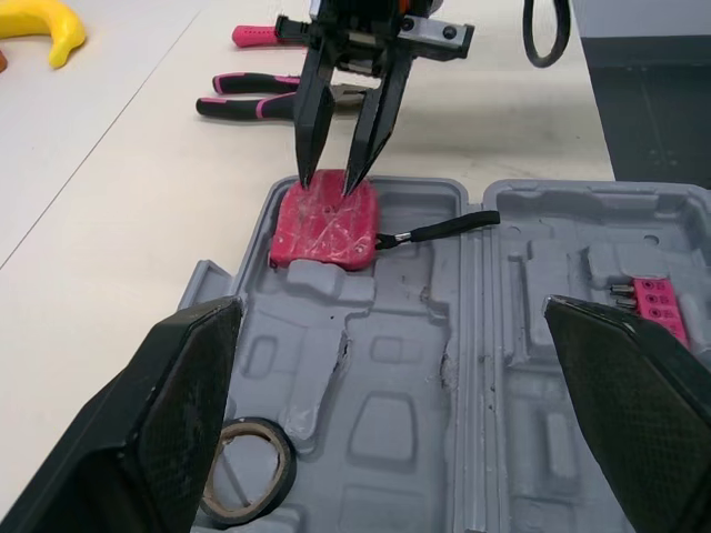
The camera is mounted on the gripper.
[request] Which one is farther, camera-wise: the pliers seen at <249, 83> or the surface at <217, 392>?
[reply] The pliers seen at <249, 83>
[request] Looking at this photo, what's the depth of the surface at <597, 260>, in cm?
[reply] 22 cm
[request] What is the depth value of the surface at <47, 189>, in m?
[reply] 0.35 m
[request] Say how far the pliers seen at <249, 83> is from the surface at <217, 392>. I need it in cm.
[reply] 35 cm
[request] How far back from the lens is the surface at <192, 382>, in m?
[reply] 0.07 m
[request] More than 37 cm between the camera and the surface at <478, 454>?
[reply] No
